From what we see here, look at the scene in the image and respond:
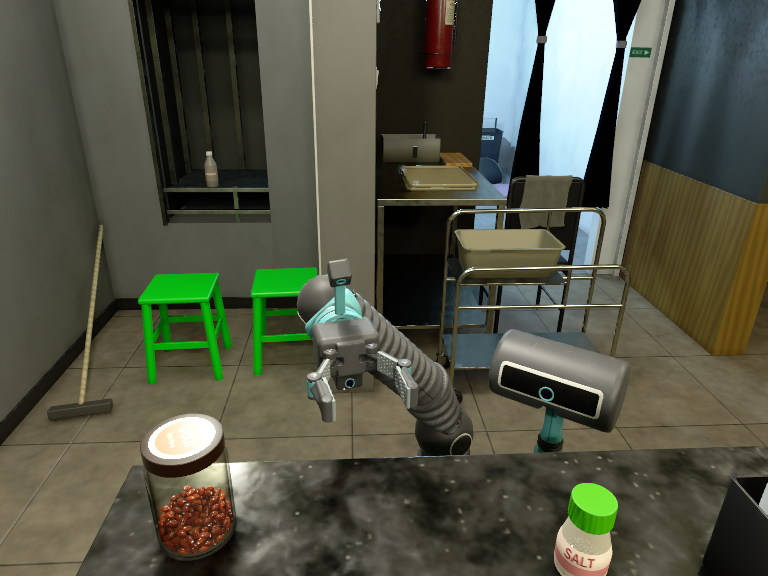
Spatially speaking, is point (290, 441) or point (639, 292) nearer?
point (290, 441)

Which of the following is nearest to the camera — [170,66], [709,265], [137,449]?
[137,449]

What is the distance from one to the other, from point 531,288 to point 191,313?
2.326m

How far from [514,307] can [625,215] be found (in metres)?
2.017

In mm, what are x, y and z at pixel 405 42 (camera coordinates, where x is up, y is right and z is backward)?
(1542, 135, -3405)

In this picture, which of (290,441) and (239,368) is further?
(239,368)

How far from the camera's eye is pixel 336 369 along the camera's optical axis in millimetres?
612

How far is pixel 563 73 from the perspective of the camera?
218.54 inches

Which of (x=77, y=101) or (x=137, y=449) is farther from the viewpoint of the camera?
(x=77, y=101)

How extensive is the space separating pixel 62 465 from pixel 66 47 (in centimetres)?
212.7

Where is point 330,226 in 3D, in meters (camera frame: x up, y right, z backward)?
(0.264, -0.230, -2.327)

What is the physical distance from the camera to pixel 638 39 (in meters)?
3.480

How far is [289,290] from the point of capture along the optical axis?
2.675 metres

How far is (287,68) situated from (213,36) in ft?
2.939

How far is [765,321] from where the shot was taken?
3.455 metres

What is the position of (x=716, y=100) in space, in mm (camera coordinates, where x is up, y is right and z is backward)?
(1041, 1846, -3010)

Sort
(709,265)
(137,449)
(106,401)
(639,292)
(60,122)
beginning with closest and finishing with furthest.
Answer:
(137,449) → (106,401) → (60,122) → (709,265) → (639,292)

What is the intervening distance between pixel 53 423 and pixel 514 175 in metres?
3.001

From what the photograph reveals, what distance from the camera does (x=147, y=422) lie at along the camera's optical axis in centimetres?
245.2

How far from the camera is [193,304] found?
3489 mm

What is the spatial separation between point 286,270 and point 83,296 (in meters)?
1.182

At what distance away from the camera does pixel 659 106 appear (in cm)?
356.3

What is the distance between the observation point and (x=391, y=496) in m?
0.578
